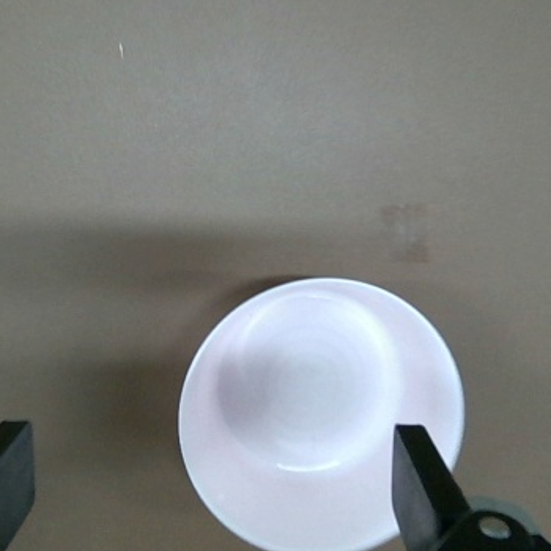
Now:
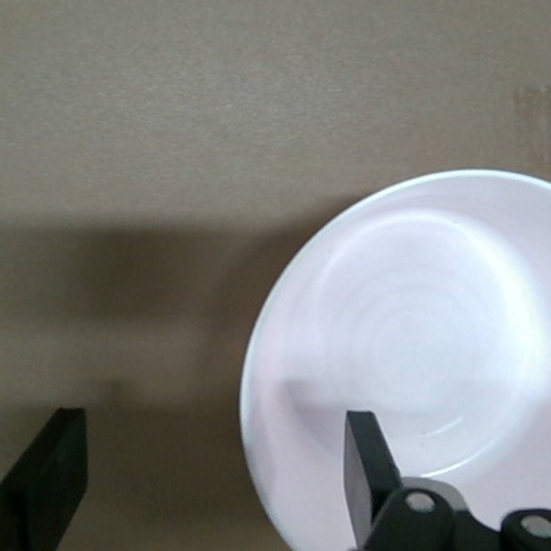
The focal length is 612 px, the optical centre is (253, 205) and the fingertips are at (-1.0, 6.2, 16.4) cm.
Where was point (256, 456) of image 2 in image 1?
[187, 440]
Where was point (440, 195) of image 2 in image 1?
[329, 288]
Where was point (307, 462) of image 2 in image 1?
[224, 447]
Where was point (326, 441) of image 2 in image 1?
[240, 435]
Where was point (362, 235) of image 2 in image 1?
[277, 303]
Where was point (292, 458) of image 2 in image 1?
[213, 443]
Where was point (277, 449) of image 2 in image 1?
[204, 435]
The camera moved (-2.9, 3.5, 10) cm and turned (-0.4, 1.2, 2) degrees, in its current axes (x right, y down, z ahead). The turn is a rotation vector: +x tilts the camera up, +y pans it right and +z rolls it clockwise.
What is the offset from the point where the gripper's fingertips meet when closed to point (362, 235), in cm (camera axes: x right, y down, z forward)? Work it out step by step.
In image 1: (277, 303)
Lens distortion: small
With the camera's turn undone = (277, 303) rotated by (0.4, -1.2, -2) degrees = (267, 298)
Parallax in x = 267 - 362 = -95 px
Pixels from centre = 267 - 253 = 14 px
Depth = (focal length * move right - pixels from centre * move ahead) / parallax = (612 * (-2.9) - 14 * 10) / (-95) = (-1774.8 - 140) / (-95) = -1914.8 / (-95) = 20.2 cm
Right of the camera = (x - centre x) * depth / focal length = (362 - 253) * 20.2 / 612 = 3.6 cm
Down from the camera = (y - centre y) * depth / focal length = (235 - 205) * 20.2 / 612 = 1.0 cm
From the fingertips = (right, down, depth) - fingertips = (3.6, 1.0, 20.2) - (-1.0, 6.2, 16.4) = (4.6, -5.2, 3.8) cm
Between the fingers? no
